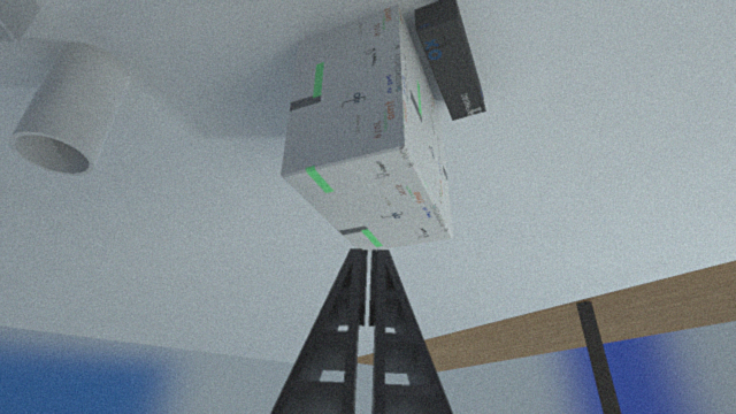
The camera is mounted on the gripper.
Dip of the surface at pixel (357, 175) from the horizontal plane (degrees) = 0
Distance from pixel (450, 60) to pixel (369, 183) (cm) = 7.3
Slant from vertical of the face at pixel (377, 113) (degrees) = 0
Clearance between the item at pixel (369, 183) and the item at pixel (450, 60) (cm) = 0.6
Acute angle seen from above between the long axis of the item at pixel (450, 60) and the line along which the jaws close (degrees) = 65
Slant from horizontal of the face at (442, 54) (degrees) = 0
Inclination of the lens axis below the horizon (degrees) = 30
